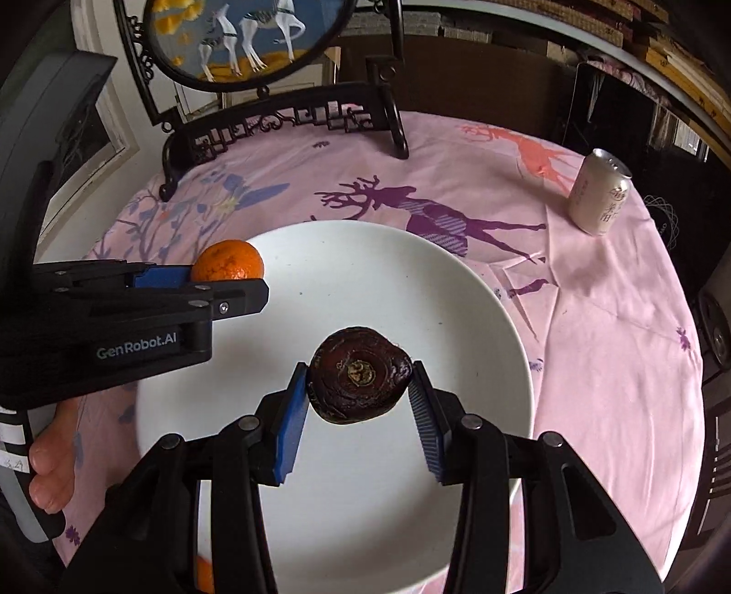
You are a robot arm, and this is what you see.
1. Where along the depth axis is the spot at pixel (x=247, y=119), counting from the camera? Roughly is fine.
13 in
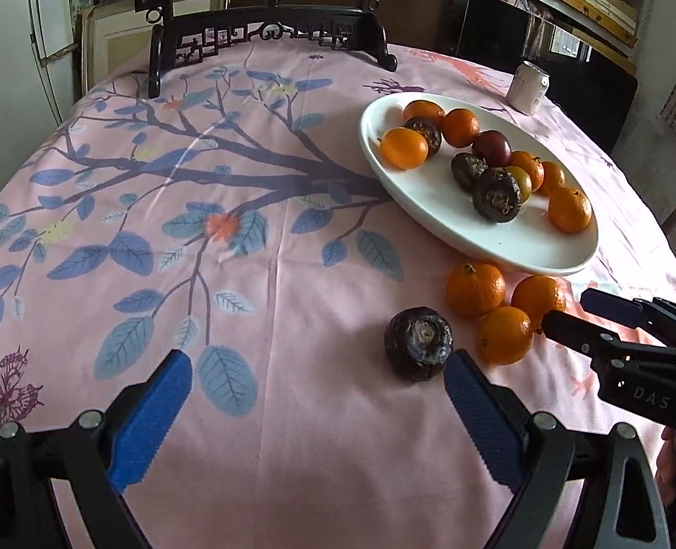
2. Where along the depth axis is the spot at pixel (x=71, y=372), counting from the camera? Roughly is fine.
5 in
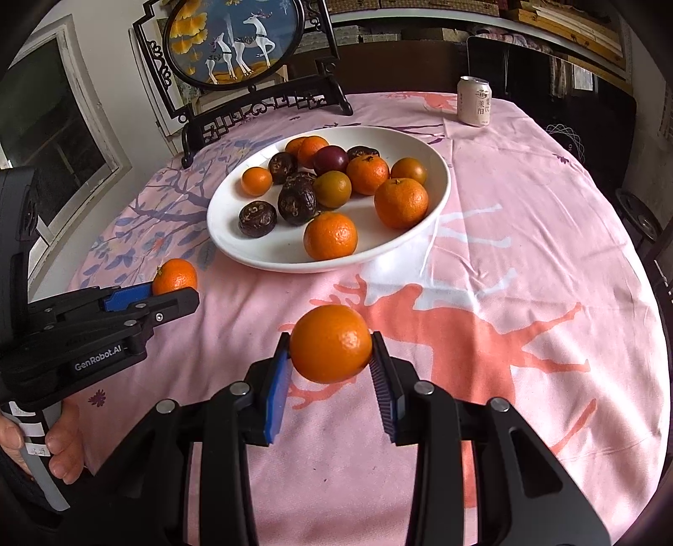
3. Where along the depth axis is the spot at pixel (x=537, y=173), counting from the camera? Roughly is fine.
9 in
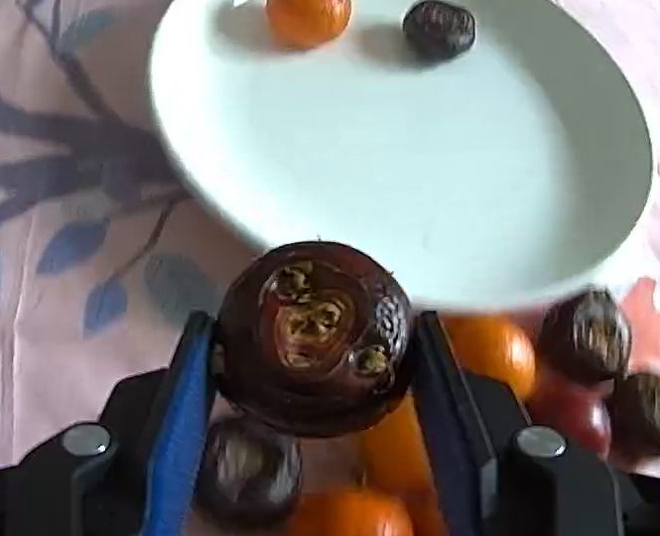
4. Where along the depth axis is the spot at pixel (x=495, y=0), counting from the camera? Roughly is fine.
13 in
